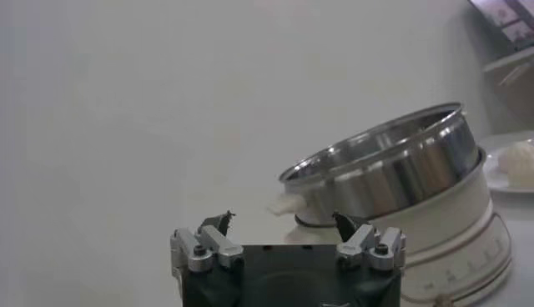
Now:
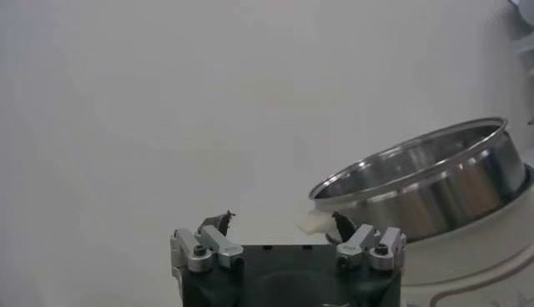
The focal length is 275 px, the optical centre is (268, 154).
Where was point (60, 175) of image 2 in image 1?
[13, 161]
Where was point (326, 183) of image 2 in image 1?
[297, 167]
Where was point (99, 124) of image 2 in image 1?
[58, 107]
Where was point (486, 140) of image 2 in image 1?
[444, 121]
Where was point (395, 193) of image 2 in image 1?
[360, 172]
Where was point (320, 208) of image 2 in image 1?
[290, 190]
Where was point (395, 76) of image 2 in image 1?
[365, 67]
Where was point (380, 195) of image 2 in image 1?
[347, 174]
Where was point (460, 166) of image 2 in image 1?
[421, 145]
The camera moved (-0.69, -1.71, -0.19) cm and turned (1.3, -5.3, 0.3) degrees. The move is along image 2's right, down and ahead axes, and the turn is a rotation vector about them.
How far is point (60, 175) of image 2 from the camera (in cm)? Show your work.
In image 1: (13, 161)
Lens distortion: small
With the camera's turn undone = (13, 161) rotated by (-1.3, 5.3, -0.3) degrees = (57, 168)
Disparity in y = 168 − 175 = -7 px, too small to triangulate
Estimated depth ≈ 60.5 cm
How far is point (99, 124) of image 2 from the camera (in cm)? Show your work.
In image 1: (58, 107)
Lens distortion: small
With the camera's turn undone = (58, 107) rotated by (-1.3, 5.3, -0.3) degrees = (96, 117)
Disparity in y = 117 − 124 = -7 px, too small to triangulate
Estimated depth ≈ 62.1 cm
